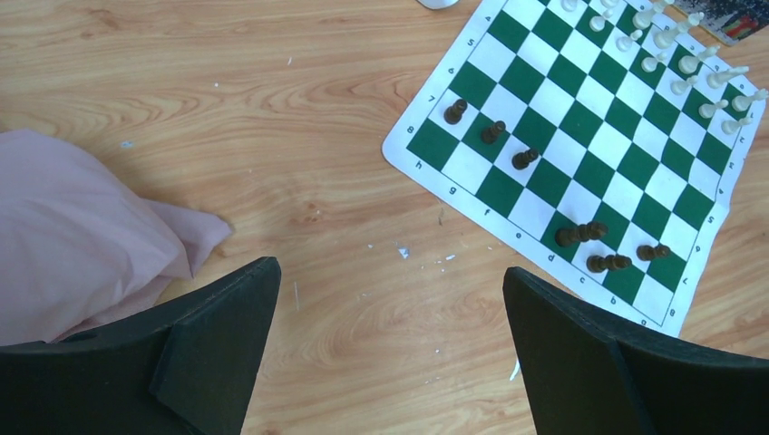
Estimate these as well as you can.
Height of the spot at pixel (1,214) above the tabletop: 11.5 centimetres.
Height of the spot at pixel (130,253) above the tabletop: 8.8 centimetres.
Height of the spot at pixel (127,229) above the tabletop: 8.5 centimetres.
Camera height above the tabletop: 32.3 centimetres.
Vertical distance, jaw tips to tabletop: 17.6 centimetres.
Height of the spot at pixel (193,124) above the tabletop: 0.0 centimetres.
